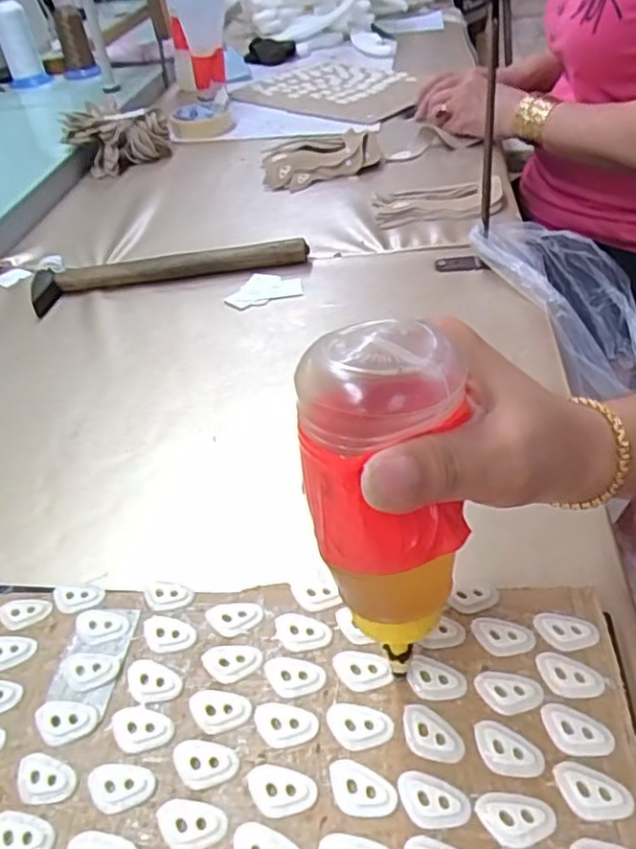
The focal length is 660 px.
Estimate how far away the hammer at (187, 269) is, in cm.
60.9
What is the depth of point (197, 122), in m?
0.927
